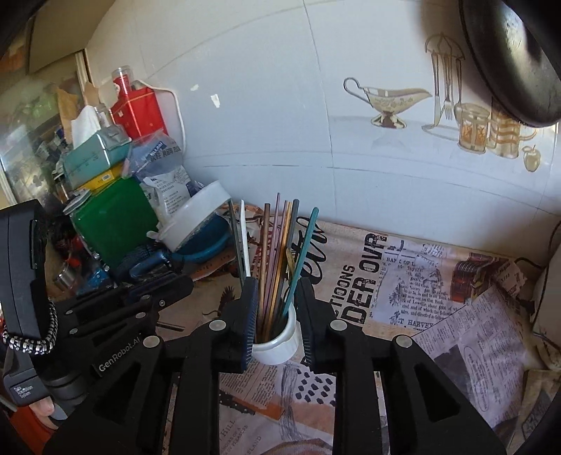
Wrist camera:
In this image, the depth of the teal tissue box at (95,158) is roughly 0.362 m.
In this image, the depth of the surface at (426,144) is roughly 0.251 m.
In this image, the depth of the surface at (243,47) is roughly 0.273 m.
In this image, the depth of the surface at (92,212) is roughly 0.345 m.
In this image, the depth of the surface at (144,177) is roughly 0.365 m.
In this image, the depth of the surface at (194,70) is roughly 0.338 m.
